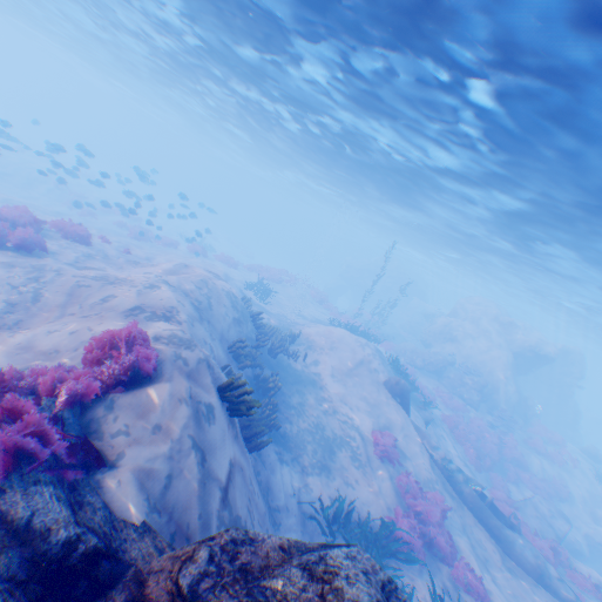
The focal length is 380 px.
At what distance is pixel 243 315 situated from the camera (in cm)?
1583

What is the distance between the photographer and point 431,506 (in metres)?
12.7

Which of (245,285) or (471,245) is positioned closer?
(245,285)

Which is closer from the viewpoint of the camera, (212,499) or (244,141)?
(212,499)

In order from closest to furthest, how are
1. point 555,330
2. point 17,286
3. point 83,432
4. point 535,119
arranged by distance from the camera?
point 83,432 < point 17,286 < point 535,119 < point 555,330

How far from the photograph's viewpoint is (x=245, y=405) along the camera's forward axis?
798cm

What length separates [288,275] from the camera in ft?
122

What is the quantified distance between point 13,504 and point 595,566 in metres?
32.4

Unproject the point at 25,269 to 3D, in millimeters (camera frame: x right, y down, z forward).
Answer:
(-8123, -945, 10817)

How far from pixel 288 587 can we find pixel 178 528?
2.30m

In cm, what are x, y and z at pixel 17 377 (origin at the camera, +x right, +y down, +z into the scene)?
(-441, 118, 571)

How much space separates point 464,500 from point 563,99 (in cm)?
1427

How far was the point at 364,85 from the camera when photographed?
14.6 metres

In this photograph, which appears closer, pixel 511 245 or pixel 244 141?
pixel 511 245

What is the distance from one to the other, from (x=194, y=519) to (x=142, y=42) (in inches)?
1187

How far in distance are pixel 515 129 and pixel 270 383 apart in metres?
11.9

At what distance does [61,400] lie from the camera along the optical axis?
16.8ft

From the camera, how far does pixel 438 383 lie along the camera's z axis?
28.2 meters

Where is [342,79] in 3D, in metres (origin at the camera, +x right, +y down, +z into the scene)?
(1.64, -8.97, 15.12)

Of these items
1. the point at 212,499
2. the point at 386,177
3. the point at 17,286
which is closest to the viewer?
the point at 212,499

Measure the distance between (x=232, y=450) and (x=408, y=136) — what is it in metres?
15.6

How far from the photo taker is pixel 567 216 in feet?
54.4

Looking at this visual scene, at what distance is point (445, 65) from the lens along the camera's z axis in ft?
35.9
